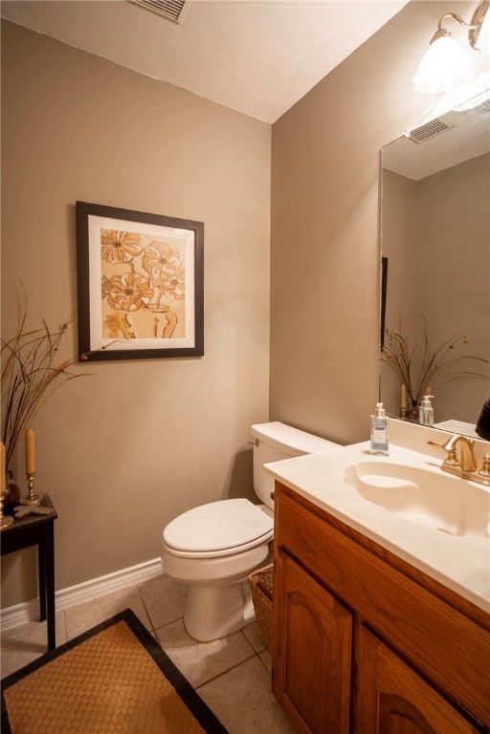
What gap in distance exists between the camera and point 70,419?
1.60 metres

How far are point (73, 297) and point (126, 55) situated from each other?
1100mm

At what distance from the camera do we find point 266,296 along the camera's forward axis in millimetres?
2098

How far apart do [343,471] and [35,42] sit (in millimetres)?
2053

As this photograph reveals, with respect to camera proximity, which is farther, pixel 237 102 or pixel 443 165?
pixel 237 102

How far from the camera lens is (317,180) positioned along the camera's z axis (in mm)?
1730

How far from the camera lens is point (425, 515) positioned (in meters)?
1.05

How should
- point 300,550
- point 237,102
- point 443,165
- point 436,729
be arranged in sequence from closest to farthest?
point 436,729, point 300,550, point 443,165, point 237,102

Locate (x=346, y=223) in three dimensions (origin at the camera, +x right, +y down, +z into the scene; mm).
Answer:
(459, -648, 1579)

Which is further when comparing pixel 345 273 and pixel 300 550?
pixel 345 273

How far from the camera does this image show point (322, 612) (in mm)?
908

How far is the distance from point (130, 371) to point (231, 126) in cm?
143

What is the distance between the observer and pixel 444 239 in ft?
3.95

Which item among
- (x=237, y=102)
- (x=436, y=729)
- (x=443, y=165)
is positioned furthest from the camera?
(x=237, y=102)

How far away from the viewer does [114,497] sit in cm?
173

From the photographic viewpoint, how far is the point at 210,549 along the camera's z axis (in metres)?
1.33

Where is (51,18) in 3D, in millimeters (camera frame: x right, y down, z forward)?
(-764, -1375, 1383)

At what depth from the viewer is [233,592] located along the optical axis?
152cm

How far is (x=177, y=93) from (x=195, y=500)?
2.13 m

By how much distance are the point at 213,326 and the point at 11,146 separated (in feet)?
3.76

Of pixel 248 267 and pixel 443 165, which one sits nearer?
pixel 443 165

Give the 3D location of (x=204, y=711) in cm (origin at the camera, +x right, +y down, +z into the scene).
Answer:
(-14, 117, 119)

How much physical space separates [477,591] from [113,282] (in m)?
1.65
